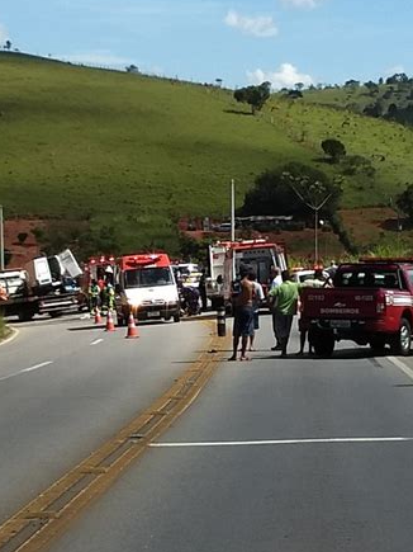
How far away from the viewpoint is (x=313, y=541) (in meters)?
8.88

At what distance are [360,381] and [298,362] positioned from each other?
14.9ft

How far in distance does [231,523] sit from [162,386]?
1104 cm

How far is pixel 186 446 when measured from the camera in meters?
13.6

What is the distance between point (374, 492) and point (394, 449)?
7.88ft

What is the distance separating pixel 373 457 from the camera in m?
12.5

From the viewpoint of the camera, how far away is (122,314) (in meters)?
45.7

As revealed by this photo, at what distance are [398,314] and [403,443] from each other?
12647 mm

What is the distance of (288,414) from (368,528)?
701cm

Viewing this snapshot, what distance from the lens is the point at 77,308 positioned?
61.9 metres

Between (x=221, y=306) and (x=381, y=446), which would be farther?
(x=221, y=306)

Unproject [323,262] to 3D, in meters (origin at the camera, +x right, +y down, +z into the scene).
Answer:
(6.85, -0.81, 78.06)

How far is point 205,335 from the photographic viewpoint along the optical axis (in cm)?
3605

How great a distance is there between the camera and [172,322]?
46.1 meters

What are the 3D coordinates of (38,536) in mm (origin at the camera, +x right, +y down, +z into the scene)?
(-1146, 1774, 9067)

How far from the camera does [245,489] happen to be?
1092 centimetres

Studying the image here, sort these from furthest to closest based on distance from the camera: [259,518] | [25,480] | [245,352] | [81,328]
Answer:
[81,328], [245,352], [25,480], [259,518]

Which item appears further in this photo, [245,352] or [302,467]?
[245,352]

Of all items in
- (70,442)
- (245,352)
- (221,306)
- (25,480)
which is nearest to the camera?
(25,480)

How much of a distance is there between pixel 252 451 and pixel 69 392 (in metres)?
7.30

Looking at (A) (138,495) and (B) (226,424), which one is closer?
(A) (138,495)

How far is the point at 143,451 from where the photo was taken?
13209 mm

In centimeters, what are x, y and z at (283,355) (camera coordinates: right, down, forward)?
(155, 161, 2693)
